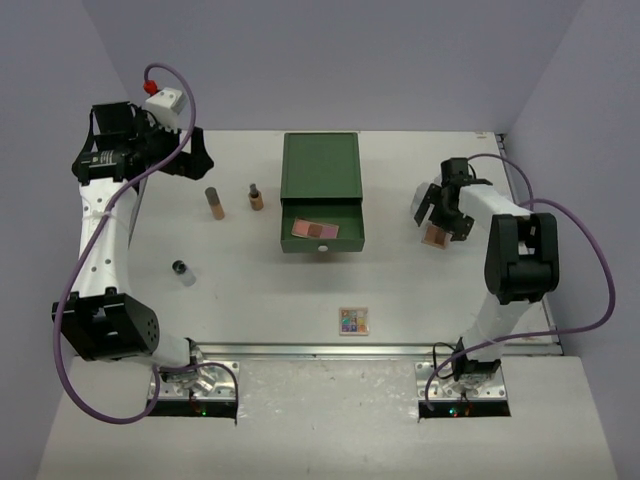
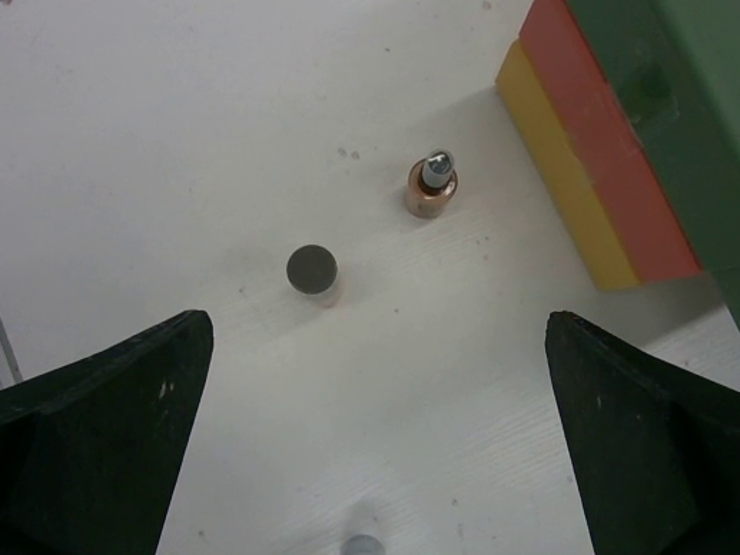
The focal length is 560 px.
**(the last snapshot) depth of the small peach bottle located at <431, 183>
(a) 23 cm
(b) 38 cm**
(b)

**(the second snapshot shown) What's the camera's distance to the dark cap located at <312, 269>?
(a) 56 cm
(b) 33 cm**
(b)

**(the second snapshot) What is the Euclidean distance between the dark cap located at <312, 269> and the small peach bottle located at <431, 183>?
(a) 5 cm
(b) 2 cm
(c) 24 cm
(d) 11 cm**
(d)

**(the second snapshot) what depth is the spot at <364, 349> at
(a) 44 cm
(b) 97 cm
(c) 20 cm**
(a)

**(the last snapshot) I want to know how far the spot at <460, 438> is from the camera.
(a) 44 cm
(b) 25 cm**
(a)

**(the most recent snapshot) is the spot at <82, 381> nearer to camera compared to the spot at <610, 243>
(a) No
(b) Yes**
(b)

